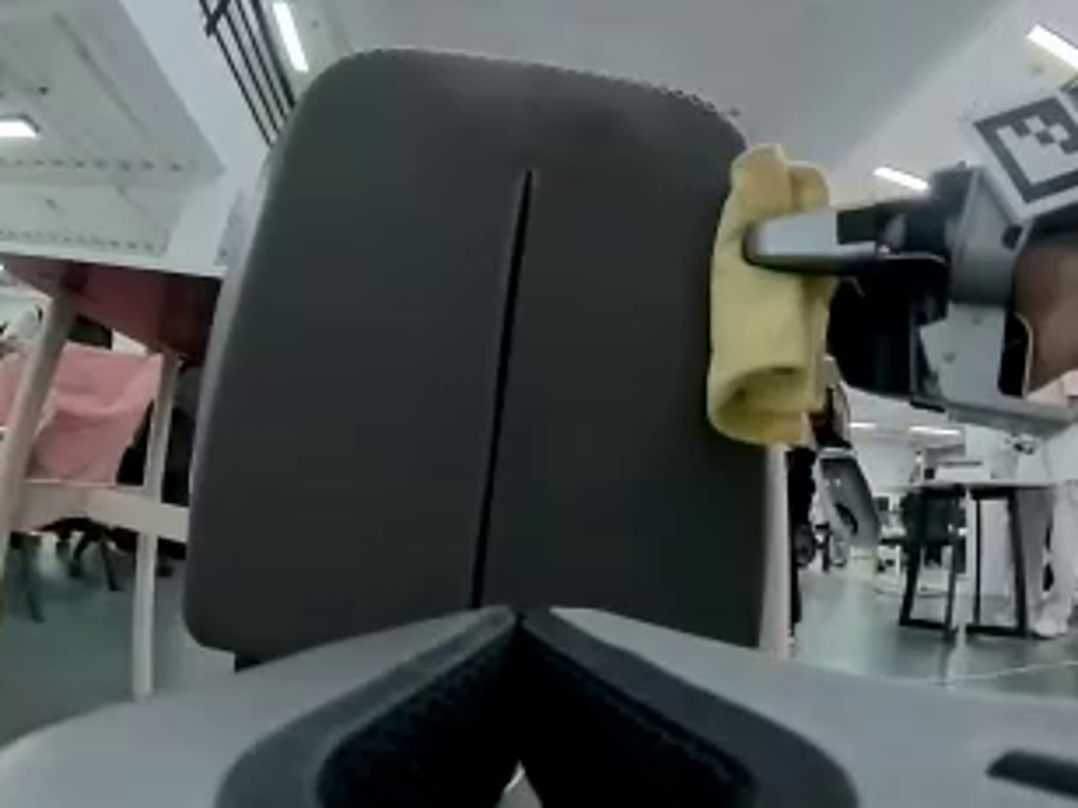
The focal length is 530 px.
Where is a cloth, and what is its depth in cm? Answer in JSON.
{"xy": [764, 295], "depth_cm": 27.0}
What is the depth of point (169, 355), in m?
0.947
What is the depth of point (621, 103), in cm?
32.2
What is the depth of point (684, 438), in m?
0.313
